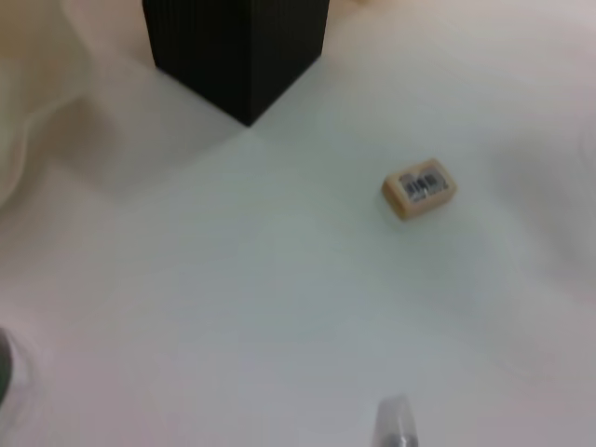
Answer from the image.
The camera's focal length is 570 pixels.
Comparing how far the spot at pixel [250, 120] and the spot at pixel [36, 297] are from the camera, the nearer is the spot at pixel [36, 297].
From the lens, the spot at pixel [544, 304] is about 28.7 centimeters away.
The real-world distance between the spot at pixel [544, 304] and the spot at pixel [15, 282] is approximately 26.0 centimeters.
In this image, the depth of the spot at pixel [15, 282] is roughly 27.6 centimeters.
